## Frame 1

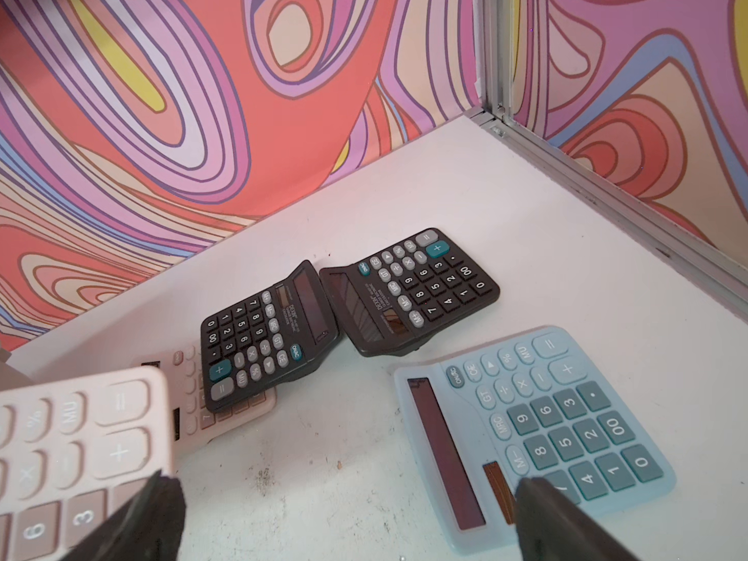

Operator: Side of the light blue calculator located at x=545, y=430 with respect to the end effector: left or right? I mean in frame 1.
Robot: Right
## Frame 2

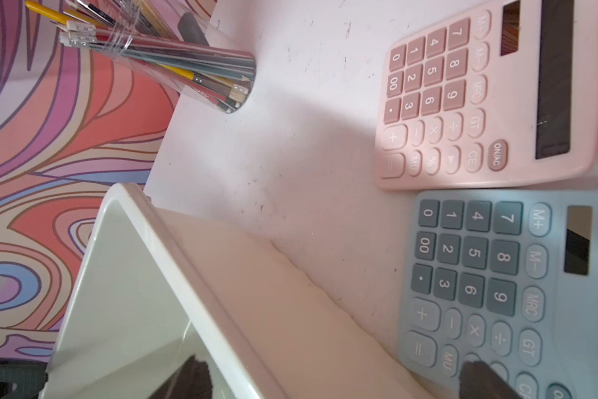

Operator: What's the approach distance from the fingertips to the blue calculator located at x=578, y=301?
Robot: 5.8 cm
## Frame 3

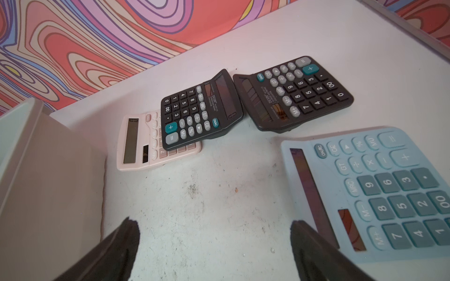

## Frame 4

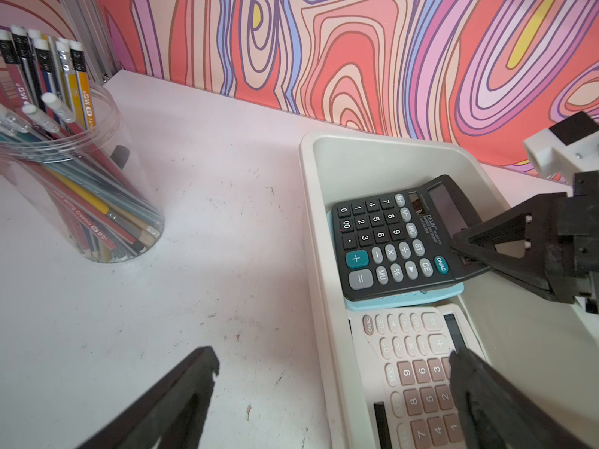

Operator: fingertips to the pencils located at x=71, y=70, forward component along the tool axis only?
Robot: 15.3 cm
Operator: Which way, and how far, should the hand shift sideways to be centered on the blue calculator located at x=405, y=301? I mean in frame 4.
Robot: Right 7.5 cm
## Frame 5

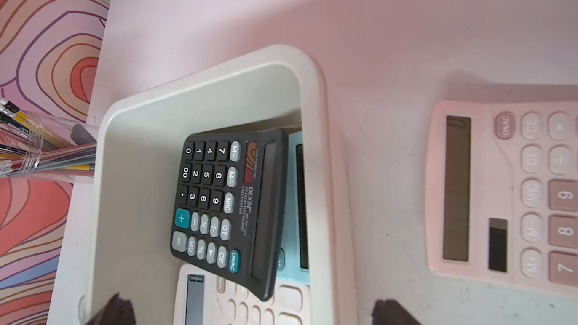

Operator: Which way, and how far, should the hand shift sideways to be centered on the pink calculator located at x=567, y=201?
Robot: Right 20.3 cm
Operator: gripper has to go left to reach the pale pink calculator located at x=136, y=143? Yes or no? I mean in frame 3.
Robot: Yes
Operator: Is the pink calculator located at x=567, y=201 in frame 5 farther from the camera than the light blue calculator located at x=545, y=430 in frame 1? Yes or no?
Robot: No
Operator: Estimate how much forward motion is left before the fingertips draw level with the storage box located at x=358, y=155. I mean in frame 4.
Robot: 21.1 cm
